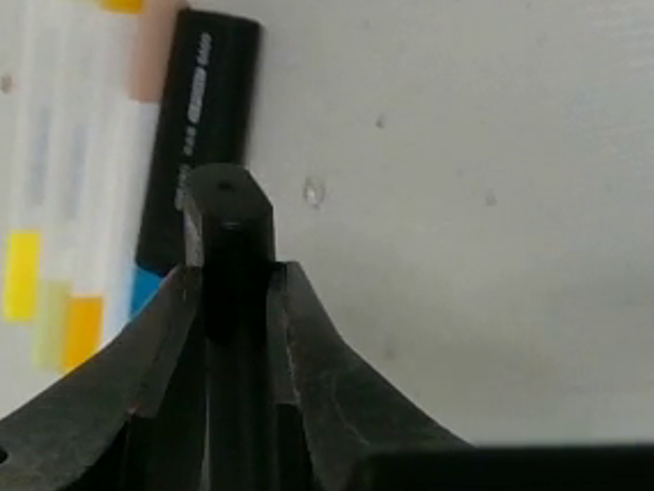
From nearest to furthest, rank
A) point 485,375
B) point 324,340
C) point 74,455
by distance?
point 74,455
point 324,340
point 485,375

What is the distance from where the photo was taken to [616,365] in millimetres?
225

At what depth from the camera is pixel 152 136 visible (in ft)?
0.836

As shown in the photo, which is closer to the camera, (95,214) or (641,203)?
(641,203)

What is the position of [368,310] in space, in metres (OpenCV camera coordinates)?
(0.011, 0.017, 0.247)

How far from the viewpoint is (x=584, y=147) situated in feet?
0.710

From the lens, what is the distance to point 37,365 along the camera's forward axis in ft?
0.957

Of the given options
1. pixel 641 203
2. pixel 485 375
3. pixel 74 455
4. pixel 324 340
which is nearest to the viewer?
pixel 74 455

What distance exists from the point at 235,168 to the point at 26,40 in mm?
142

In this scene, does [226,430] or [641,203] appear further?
[641,203]

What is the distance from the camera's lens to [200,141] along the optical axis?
24.2 cm

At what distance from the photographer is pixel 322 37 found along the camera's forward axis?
234mm

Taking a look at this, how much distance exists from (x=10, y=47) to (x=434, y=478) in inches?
10.63

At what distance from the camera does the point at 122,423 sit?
0.276ft

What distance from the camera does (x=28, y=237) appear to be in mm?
277

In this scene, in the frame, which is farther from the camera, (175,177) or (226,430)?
(175,177)

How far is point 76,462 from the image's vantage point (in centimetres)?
7.4

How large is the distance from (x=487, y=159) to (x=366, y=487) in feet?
0.639

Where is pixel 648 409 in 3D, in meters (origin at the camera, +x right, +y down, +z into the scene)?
(0.076, 0.039, 0.225)

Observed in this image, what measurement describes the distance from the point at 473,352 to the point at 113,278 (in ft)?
0.351

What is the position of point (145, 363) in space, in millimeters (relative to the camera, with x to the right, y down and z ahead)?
(-20, 13, 101)

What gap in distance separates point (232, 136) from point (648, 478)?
215 mm

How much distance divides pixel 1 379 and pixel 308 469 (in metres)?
0.259
